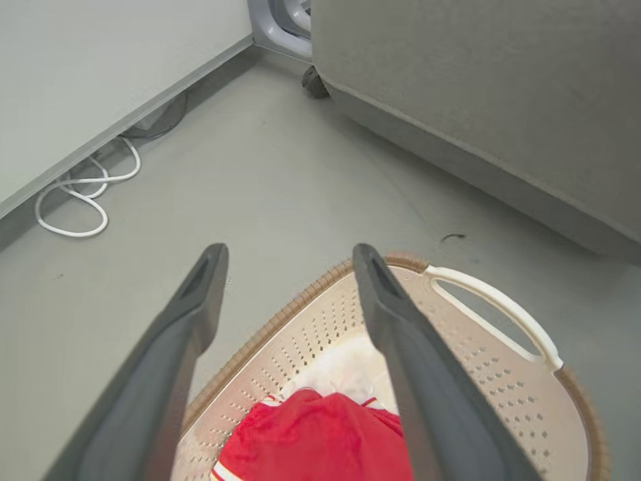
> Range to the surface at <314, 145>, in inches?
Depth: 22.7 inches.
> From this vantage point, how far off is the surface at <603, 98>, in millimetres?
Close to 271 millimetres.
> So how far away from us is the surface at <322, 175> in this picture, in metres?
The camera is 0.543 metres from the surface at <322, 175>.
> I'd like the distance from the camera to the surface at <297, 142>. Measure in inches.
It's 22.9 inches away.
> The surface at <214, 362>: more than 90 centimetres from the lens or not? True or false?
false
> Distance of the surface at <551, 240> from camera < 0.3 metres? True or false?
false
